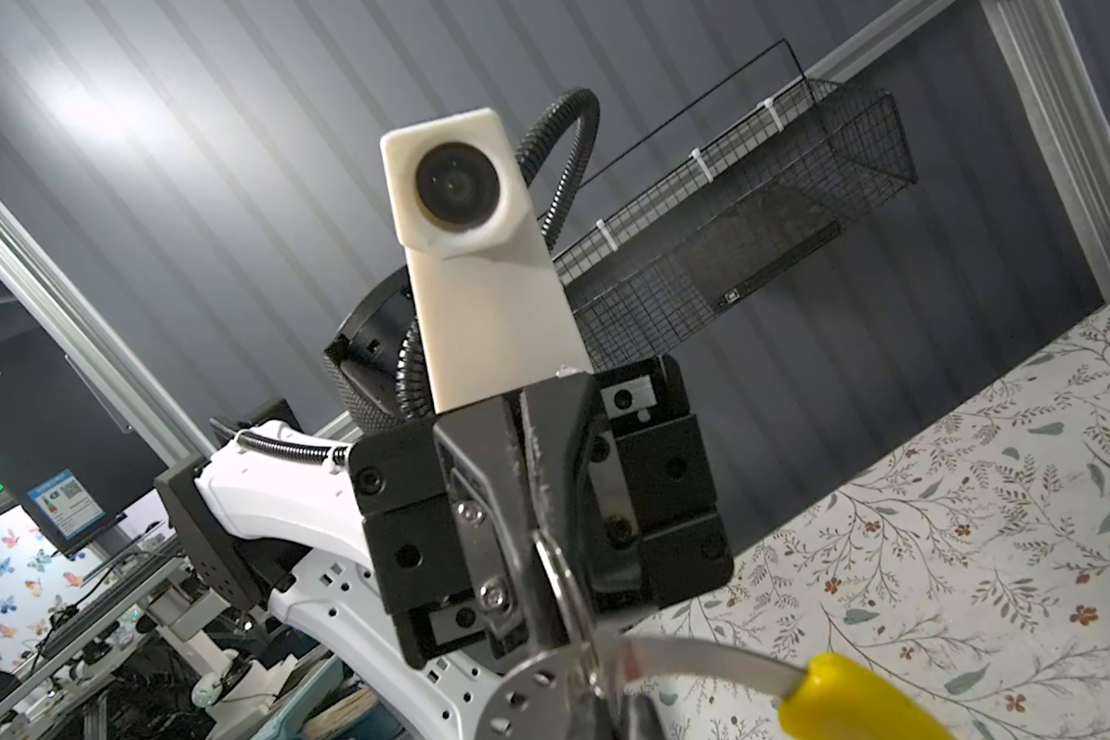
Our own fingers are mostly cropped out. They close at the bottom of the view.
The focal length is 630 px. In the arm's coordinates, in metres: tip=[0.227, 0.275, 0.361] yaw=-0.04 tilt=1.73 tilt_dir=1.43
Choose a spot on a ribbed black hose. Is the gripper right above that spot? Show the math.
Ribbed black hose: at (411, 387)
Going straight down, the gripper lands at: (610, 728)
Error right in the picture ≈ -0.062 m
Error up in the picture ≈ 0.152 m
Picture right, in the arm's axes = (cos(yaw), sin(yaw)) = (cos(-0.04), sin(-0.04)) = (0.999, -0.040)
Picture up, in the arm's axes = (-sin(yaw), cos(yaw)) = (0.040, 0.999)
Move = error right * picture right + error up * picture up = -0.062 * (0.999, -0.040) + 0.152 * (0.040, 0.999) = (-0.056, 0.154) m
New position = tip + move = (0.227, 0.275) + (-0.056, 0.154) = (0.171, 0.429) m
Distance to move = sqrt((-0.056)^2 + 0.154^2) = 0.164 m
Lined up (within 0.02 m)? 0.164 >= 0.02, so no
